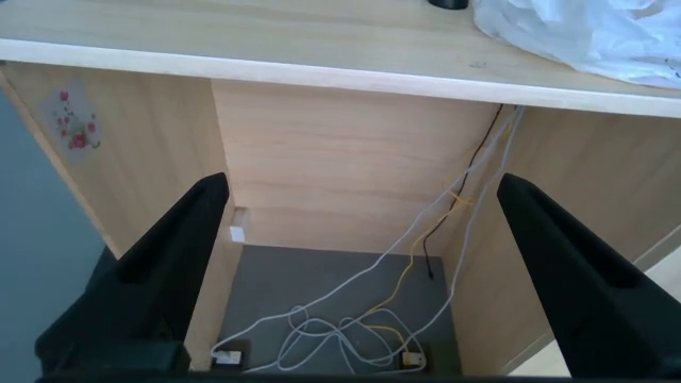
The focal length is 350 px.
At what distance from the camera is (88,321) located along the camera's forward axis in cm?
6.9

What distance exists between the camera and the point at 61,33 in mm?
285

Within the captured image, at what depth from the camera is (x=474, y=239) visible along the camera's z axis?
37.57 inches

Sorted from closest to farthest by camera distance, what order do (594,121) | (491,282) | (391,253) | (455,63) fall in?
(455,63), (594,121), (491,282), (391,253)

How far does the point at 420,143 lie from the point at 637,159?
43.6 cm

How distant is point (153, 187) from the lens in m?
0.52

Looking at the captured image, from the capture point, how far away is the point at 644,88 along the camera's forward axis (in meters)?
0.33

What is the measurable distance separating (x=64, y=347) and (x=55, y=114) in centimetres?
36.1

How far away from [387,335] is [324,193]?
0.47 metres

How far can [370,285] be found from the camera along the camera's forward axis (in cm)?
112.7

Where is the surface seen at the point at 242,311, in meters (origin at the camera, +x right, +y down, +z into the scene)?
(-0.287, 0.331, 1.047)

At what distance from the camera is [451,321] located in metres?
1.08

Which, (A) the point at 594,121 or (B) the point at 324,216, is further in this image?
(B) the point at 324,216

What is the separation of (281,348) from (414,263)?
1.663 ft

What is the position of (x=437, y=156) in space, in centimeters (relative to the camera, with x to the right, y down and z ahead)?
(25.4, -11.1, 89.0)

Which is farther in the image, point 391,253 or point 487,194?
point 391,253

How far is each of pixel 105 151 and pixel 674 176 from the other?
0.70m

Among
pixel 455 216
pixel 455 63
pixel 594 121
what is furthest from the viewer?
pixel 455 216

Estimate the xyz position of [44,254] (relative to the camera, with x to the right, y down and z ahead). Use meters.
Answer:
(-0.895, 0.164, 1.061)

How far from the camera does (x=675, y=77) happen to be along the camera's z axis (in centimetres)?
32.1

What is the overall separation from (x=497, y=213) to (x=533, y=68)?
1.916ft

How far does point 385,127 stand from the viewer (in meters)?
0.82

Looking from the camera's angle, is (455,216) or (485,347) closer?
(485,347)
